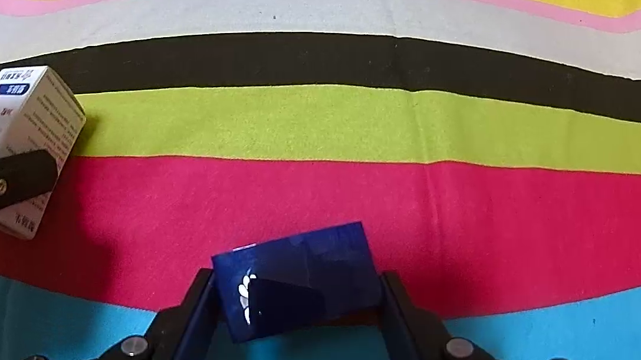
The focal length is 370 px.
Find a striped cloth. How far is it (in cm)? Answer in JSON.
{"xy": [435, 35], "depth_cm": 19.6}
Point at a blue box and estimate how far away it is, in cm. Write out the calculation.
Pixel: (275, 287)
Opposite edges: (221, 300), (372, 262)
Apparent size = sqrt((372 - 221)^2 + (300 - 262)^2) = 156 px
Real size ≈ 4.6 cm
Distance = focal length * real size / apparent size = 370 * 4.6 / 156 = 10.9 cm
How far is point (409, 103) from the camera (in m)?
0.17
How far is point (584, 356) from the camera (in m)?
0.10
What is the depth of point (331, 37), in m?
0.19
